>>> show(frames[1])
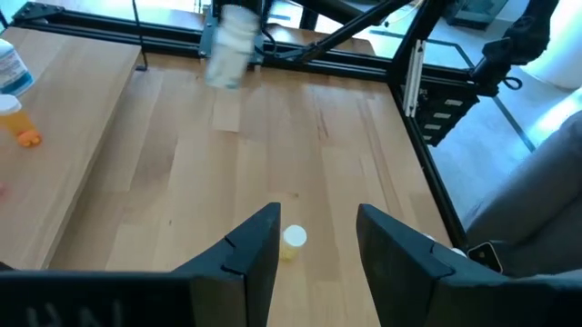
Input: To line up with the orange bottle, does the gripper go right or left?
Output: Left.
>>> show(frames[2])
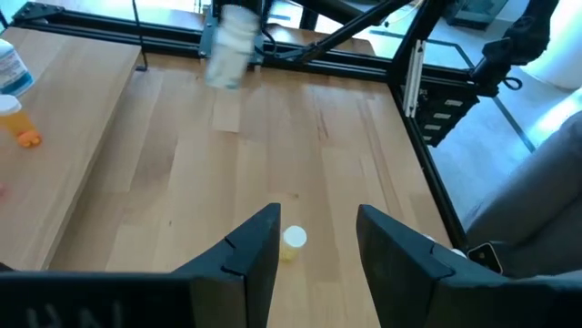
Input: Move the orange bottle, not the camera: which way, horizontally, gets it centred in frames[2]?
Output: Right.
